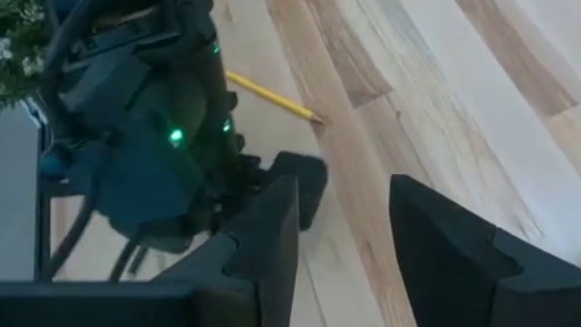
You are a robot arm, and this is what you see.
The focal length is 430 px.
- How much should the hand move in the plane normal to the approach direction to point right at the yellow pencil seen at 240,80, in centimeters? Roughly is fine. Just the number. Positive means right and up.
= -8, -7
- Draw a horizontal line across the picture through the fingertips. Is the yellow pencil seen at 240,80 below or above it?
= above
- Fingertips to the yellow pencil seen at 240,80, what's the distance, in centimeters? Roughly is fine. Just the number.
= 37
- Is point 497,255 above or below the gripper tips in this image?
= below
